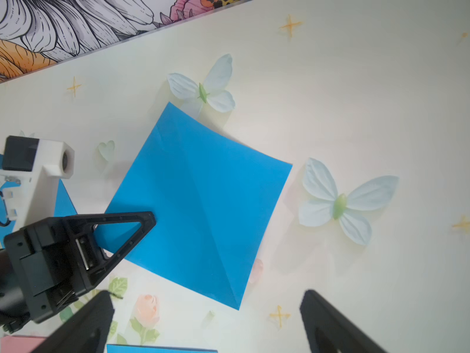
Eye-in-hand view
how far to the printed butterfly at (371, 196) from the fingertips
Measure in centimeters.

The fingertips are 26.2 centimeters from the printed butterfly at (371, 196).

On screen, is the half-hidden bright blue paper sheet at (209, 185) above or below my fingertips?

In the image, the half-hidden bright blue paper sheet at (209, 185) is above the fingertips.

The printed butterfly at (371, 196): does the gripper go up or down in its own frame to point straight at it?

To aim directly at the printed butterfly at (371, 196), the end effector must shift, in its own frame, down.

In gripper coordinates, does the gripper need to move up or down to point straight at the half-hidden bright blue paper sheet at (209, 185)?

For pointing at the half-hidden bright blue paper sheet at (209, 185), the required vertical shift in gripper coordinates is down.

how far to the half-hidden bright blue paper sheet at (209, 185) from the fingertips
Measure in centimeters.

The fingertips are 17.1 centimeters from the half-hidden bright blue paper sheet at (209, 185).

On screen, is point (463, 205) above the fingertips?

Yes.

